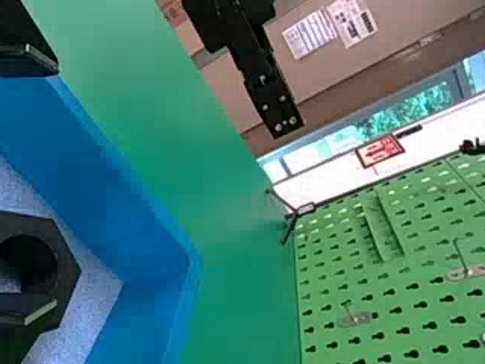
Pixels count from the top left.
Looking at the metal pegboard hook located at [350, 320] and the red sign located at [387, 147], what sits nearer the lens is the metal pegboard hook.
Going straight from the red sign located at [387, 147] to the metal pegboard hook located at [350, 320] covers 0.887m.
